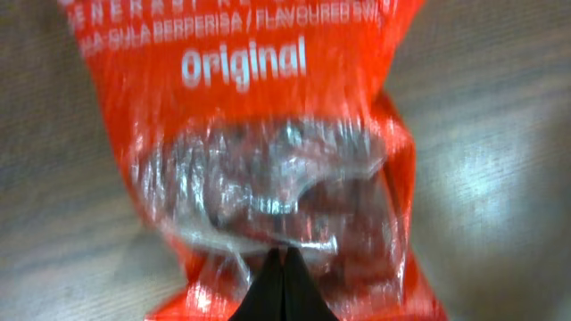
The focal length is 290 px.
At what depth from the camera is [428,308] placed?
140 mm

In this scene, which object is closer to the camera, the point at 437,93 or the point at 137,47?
the point at 137,47

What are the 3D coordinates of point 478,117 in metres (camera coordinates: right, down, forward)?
(0.086, -0.020, 0.128)

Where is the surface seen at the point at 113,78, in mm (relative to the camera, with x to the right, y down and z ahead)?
(-55, -26, 92)

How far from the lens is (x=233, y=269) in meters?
0.110

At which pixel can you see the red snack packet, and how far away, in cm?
(267,116), 9.7 cm

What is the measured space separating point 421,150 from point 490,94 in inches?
1.52

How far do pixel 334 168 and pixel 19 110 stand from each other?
11.7 centimetres

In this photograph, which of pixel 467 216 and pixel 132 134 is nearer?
pixel 132 134

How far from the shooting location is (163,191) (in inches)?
3.97

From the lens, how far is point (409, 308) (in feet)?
0.431

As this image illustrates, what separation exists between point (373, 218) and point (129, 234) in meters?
0.100

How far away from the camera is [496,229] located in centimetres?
14.3

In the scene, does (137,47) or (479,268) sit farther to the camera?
(479,268)

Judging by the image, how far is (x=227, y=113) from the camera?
0.315 ft

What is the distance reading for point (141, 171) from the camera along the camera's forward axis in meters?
0.099

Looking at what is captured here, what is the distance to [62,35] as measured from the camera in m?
0.101

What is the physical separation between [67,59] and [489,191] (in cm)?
18.6
